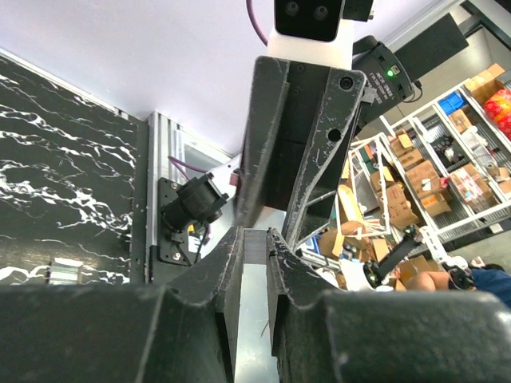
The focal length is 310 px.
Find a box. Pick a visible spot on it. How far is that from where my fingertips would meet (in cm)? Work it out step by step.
Where the fingertips would meet: pixel (252, 234), depth ≈ 14.9 cm
Box: pixel (410, 159), depth ≈ 377.8 cm
Forward = object depth - fingertip depth = 377.8 - 14.9 = 362.9 cm
Right of the fingertips ≈ 188.3 cm
Down from the fingertips ≈ -45.0 cm
Total distance = √(forward² + right² + down²) = √(362.9² + 188.3² + (-45.0)²) = 411.3 cm
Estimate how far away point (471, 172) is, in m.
3.362
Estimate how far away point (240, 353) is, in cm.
62.2
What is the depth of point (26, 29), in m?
0.570
